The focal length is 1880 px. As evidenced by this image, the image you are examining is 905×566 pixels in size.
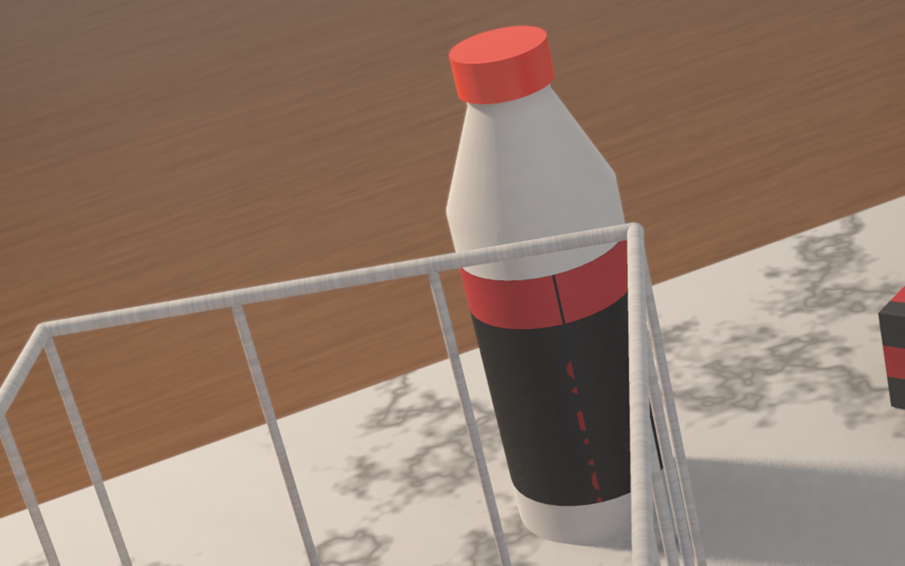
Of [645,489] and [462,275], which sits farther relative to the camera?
[462,275]

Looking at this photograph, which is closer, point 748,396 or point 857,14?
point 748,396

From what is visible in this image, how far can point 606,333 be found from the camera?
22.96 inches

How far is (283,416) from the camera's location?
214.4 centimetres

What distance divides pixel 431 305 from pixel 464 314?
0.060 metres

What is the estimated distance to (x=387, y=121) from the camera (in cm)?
294.6

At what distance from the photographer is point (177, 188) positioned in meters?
2.886

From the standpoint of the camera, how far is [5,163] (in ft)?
10.422

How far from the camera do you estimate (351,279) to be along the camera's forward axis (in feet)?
1.767

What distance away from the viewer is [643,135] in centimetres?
266.0

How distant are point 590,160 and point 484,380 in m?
0.174

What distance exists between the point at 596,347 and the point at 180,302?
0.130 metres

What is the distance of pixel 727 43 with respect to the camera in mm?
2921

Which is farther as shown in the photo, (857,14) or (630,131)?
(857,14)

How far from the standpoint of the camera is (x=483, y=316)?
0.588 metres

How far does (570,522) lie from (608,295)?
0.080m

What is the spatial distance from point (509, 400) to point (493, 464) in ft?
0.252

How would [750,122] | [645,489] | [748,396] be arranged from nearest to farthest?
[645,489], [748,396], [750,122]

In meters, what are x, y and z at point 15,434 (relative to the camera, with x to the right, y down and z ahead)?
(-0.524, 0.181, 2.255)

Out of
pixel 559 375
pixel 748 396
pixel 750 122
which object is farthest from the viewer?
pixel 750 122

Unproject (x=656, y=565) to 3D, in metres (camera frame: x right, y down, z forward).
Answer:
(0.044, 0.061, 0.405)

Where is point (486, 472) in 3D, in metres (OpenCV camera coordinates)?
(0.010, 0.057, 0.566)

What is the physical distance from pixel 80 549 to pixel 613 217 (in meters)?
0.241
